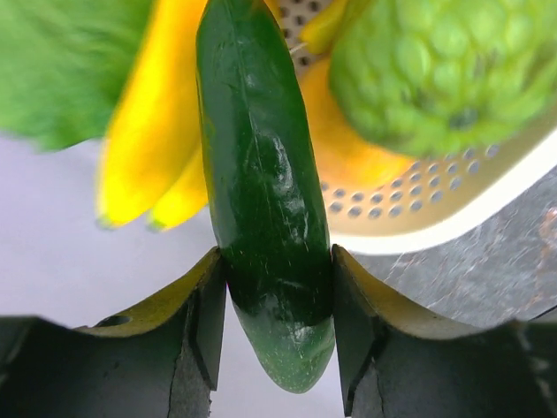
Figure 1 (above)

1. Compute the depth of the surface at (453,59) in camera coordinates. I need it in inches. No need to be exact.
4 inches
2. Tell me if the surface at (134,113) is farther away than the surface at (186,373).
yes
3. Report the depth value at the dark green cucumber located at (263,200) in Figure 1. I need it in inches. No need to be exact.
4 inches
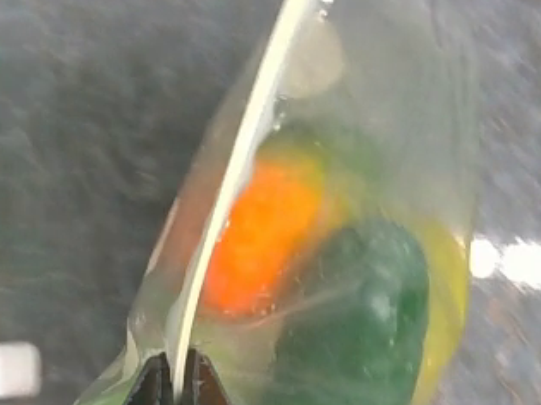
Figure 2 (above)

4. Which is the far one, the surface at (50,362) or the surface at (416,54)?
the surface at (416,54)
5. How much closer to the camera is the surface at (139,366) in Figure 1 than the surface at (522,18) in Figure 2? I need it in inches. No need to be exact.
15 inches
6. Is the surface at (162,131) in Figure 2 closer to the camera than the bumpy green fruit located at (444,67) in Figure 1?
no
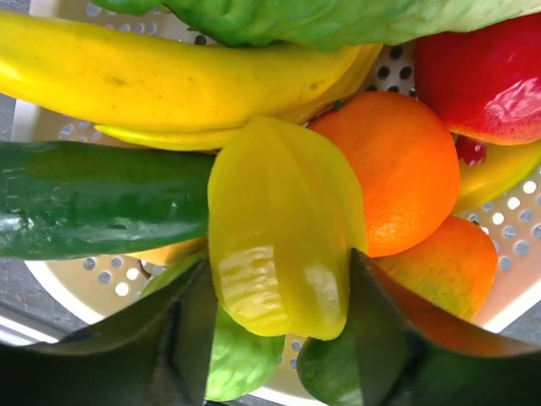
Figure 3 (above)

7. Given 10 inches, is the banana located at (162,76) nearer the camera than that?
yes
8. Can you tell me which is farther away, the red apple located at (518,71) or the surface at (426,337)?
the red apple located at (518,71)
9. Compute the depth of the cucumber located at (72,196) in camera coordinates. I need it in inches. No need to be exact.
6 inches
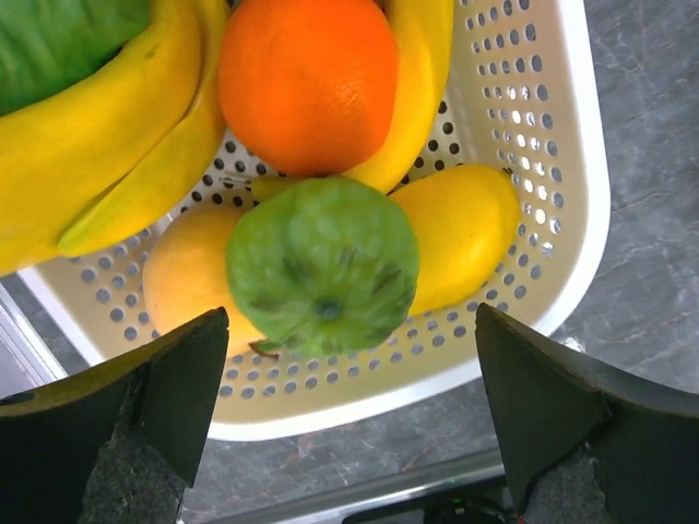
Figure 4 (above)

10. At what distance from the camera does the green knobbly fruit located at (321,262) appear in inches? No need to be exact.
5 inches
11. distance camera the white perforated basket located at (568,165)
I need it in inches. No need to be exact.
7 inches
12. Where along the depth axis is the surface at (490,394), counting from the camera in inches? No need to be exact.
5 inches
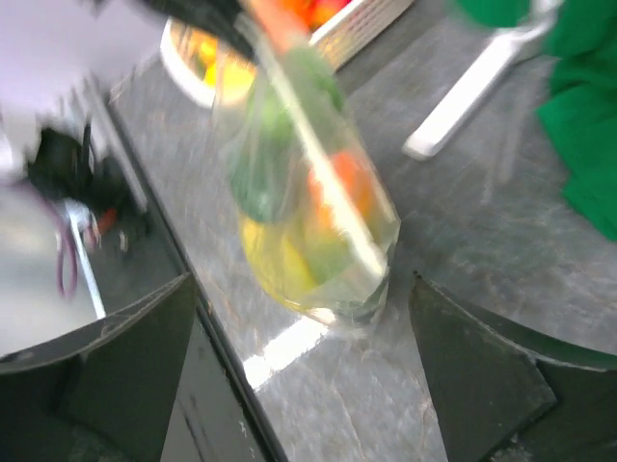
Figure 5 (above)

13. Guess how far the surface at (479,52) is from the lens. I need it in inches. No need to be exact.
17 inches
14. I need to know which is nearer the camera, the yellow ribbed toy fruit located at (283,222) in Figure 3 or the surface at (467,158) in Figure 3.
the yellow ribbed toy fruit located at (283,222) in Figure 3
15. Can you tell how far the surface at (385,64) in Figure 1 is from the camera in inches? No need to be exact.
4 inches
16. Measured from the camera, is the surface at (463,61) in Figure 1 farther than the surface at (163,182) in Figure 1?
no
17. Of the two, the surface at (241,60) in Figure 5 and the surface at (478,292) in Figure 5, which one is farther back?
the surface at (478,292) in Figure 5
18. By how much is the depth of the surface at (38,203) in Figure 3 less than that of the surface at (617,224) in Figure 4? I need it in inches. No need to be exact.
5 inches
